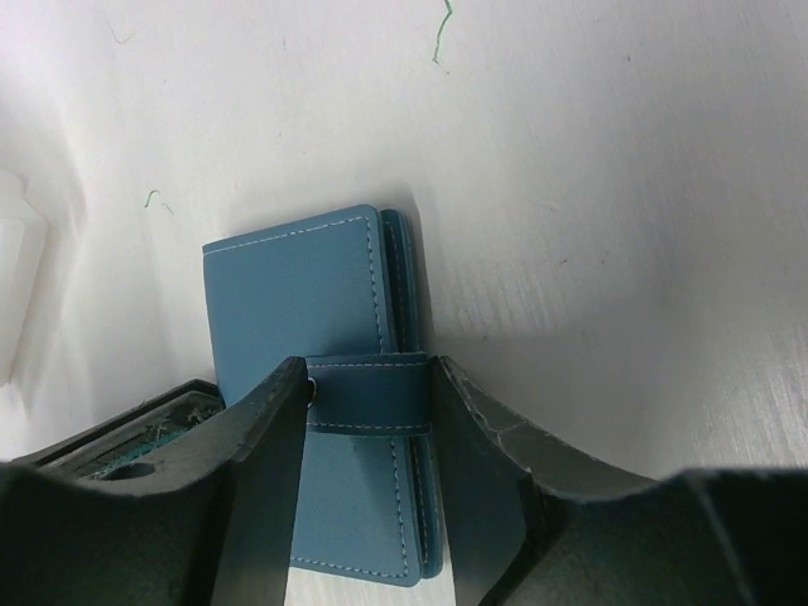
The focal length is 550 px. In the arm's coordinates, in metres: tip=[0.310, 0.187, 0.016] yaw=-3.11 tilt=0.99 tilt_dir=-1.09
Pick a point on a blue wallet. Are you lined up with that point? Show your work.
Blue wallet: pixel (312, 297)
Where the gripper would land if it went straight down: (369, 366)
Error right in the picture ≈ -0.018 m
Error up in the picture ≈ 0.019 m
Picture right, in the arm's axes = (cos(yaw), sin(yaw)) = (cos(-3.11), sin(-3.11)) = (-1.000, -0.032)
Picture up, in the arm's axes = (-sin(yaw), cos(yaw)) = (0.032, -1.000)
Move = error right × picture right + error up × picture up = -0.018 × (-1.000, -0.032) + 0.019 × (0.032, -1.000) = (0.019, -0.018) m
Target = tip + move = (0.310, 0.187) + (0.019, -0.018) = (0.329, 0.169) m
Distance to move = √(0.019² + (-0.018)²) = 0.026 m
Lined up (within 0.02 m)? 0.026 ≥ 0.02, so no
